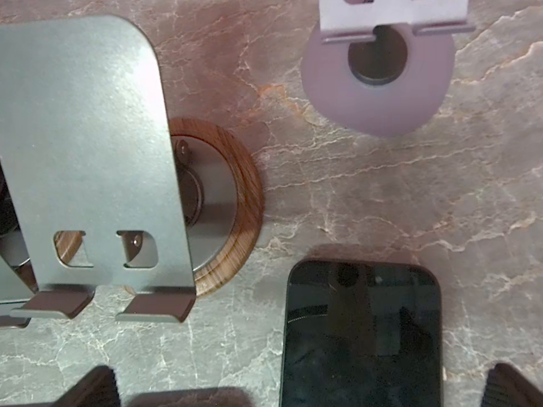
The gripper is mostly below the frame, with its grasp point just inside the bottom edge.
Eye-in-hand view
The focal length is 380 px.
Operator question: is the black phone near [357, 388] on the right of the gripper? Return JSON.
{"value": true}
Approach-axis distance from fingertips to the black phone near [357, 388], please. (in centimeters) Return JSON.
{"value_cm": 5.1}
